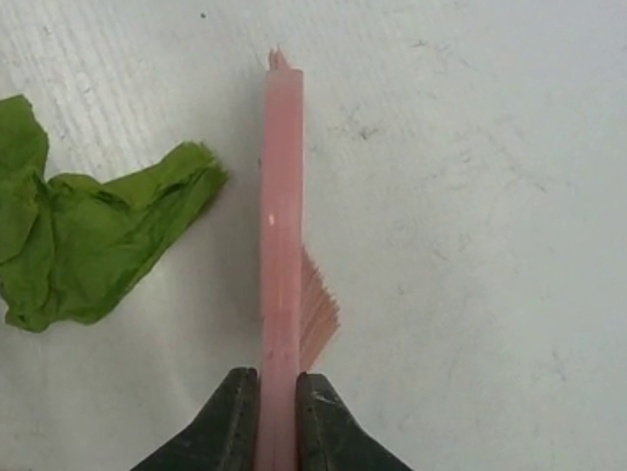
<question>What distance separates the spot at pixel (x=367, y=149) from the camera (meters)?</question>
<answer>0.291 meters</answer>
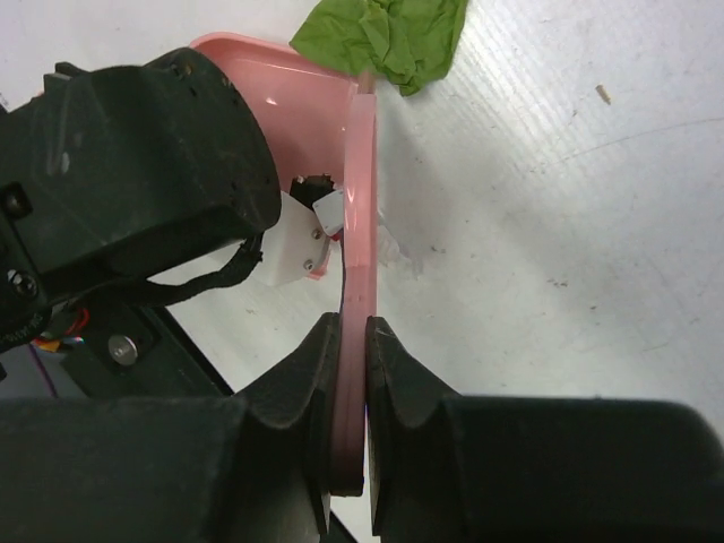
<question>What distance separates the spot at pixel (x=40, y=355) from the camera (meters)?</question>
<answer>0.433 meters</answer>
